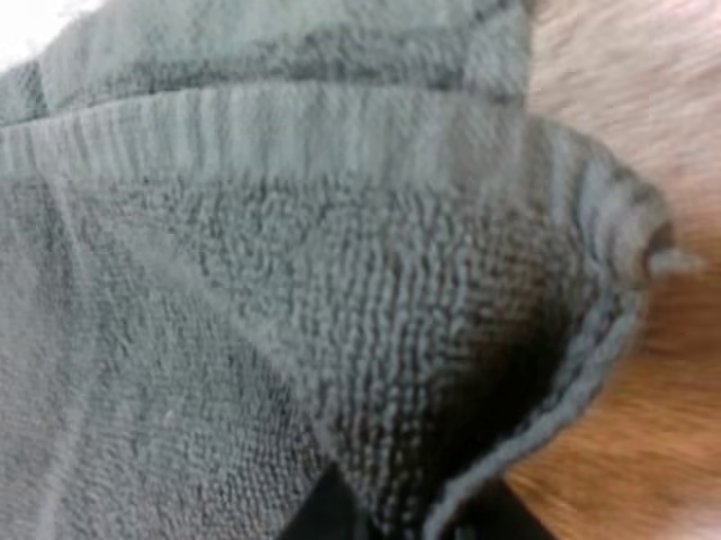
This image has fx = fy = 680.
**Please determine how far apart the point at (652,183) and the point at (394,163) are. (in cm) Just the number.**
5.3

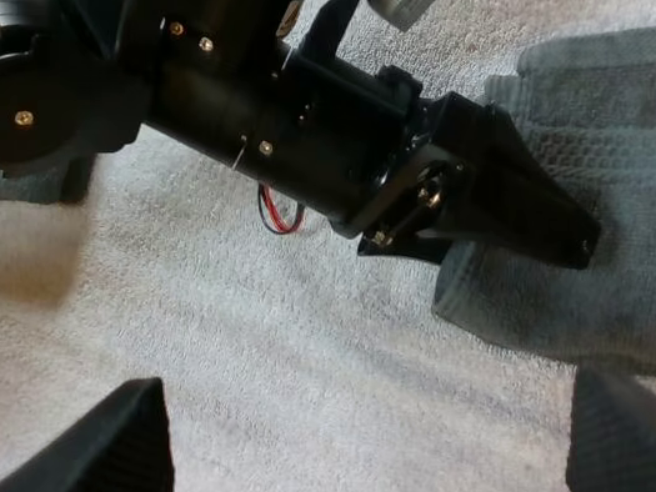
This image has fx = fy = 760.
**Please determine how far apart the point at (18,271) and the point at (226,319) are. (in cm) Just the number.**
19.5

